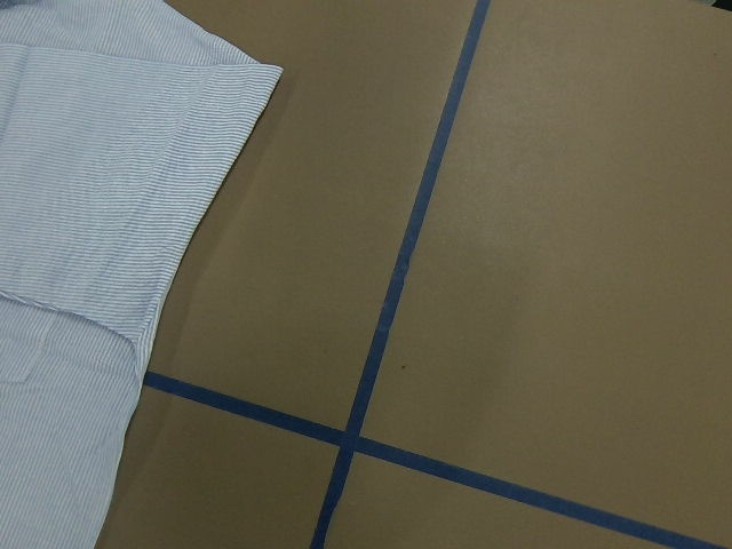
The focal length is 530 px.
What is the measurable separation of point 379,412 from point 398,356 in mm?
40

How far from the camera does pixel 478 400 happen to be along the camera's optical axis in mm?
357

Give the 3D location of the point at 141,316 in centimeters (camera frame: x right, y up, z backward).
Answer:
(-15.6, -3.0, -36.5)

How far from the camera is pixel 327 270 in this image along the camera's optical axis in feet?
1.23

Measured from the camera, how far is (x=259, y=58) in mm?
408

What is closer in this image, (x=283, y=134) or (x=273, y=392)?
(x=273, y=392)

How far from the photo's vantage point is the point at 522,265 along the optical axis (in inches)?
14.81

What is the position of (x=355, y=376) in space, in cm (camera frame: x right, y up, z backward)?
(-0.8, -7.1, -36.0)

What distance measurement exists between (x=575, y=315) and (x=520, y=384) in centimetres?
6.3

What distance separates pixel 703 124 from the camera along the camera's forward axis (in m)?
0.40

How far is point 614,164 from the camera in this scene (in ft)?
1.29

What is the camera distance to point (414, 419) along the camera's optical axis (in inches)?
13.96

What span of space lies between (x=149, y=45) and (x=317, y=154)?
160 mm

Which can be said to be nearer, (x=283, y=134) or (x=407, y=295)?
(x=407, y=295)

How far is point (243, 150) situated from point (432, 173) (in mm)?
142

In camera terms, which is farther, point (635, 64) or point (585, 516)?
point (635, 64)

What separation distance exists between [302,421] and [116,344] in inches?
5.45

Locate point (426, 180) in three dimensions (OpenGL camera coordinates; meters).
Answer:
(0.043, 0.068, -0.389)

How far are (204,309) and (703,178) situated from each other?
0.38 metres

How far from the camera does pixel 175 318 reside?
367 mm

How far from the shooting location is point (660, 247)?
0.38m
